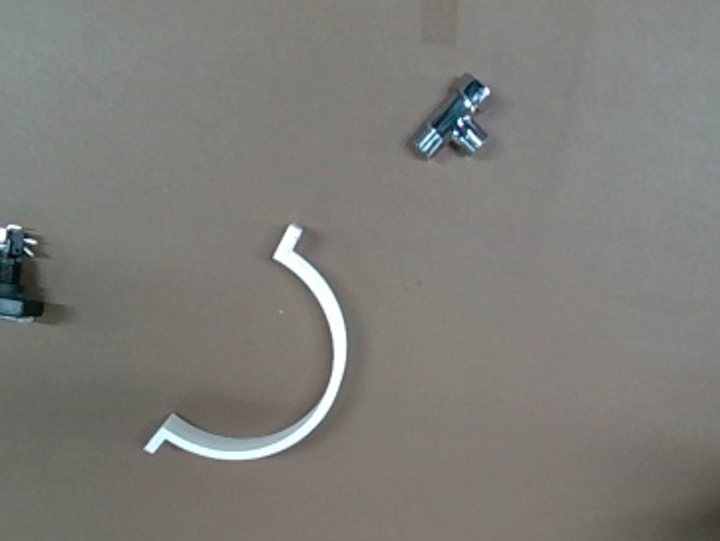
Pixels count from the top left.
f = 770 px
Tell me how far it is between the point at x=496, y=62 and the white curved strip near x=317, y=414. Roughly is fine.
27 centimeters
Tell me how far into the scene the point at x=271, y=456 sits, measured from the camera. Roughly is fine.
57 centimeters
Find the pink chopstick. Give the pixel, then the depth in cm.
not in this picture
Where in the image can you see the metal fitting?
x=452, y=122
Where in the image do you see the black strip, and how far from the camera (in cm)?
no black strip in view
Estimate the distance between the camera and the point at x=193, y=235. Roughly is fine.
55 centimeters
